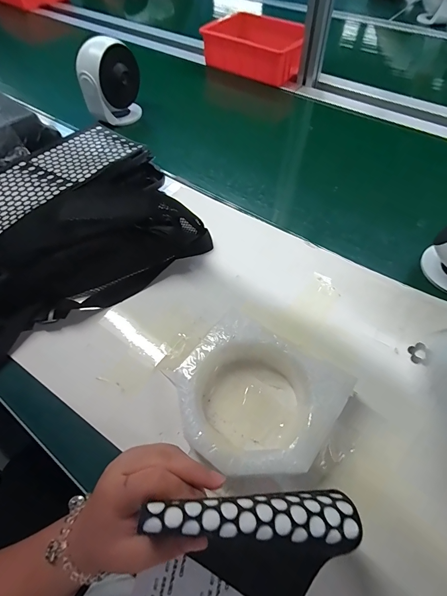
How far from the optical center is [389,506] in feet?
0.89

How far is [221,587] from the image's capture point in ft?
0.82

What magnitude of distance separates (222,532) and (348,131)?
912 millimetres

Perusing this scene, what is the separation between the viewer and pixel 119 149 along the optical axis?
506 millimetres

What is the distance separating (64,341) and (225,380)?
0.19 metres

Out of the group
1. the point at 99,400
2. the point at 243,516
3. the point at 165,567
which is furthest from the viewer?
the point at 99,400

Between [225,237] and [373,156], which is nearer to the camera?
[225,237]

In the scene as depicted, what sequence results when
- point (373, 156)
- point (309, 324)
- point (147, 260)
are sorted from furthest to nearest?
point (373, 156), point (147, 260), point (309, 324)

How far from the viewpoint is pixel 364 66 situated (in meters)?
1.30

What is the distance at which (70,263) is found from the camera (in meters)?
0.39

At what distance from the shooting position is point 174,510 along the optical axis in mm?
184

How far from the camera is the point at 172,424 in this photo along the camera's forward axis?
318 mm

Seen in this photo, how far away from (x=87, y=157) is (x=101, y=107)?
174 mm

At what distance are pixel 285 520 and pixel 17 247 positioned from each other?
0.39 m

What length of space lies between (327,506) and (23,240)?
0.41 meters

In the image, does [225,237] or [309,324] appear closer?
[309,324]

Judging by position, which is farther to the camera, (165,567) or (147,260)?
(147,260)

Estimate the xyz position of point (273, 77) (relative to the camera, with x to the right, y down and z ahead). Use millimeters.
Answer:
(114, -500, 718)

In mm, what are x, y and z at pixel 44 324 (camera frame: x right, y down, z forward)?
(-213, 31, 377)

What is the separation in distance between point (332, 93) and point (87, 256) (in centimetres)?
71.0

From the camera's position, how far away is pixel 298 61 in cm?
72.5

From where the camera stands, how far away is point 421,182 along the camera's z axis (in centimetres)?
82.8

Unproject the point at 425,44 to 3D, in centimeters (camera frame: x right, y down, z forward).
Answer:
(62.1, -78.0, 97.5)
